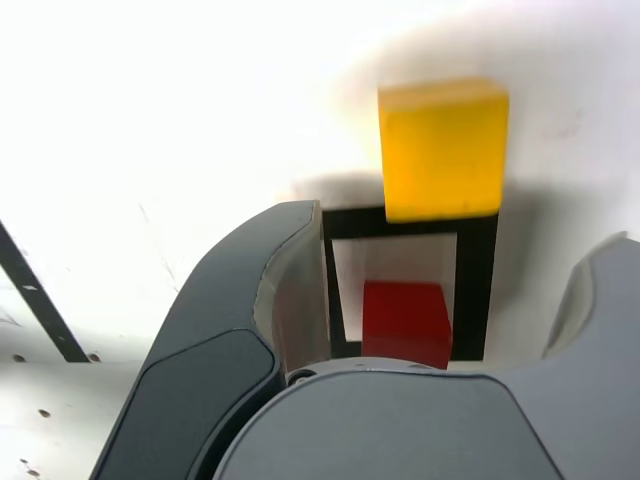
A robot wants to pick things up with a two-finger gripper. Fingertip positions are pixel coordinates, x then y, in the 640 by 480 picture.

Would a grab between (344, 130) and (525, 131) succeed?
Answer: Yes

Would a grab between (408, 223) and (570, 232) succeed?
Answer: No

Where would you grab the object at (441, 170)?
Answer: [[353, 145], [516, 129]]

